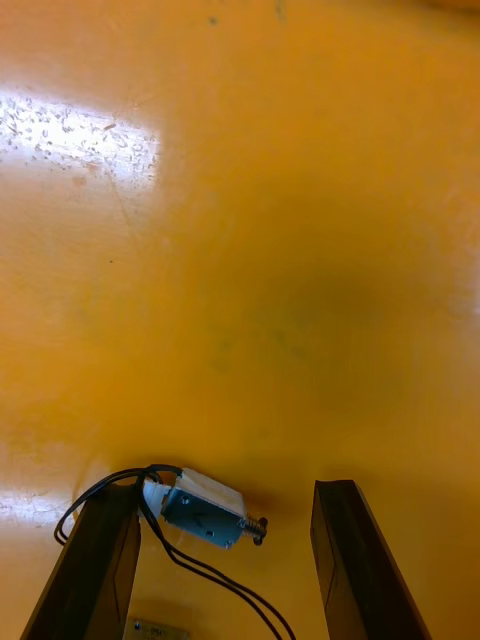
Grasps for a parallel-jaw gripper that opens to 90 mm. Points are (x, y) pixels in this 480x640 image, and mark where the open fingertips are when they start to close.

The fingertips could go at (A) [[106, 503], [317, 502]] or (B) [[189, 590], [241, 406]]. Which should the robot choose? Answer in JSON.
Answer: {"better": "B", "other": "slips"}

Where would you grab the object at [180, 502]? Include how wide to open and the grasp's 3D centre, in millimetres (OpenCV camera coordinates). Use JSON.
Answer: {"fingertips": [[183, 556], [223, 442]], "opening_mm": 37, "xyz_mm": [-8, 52, 107]}

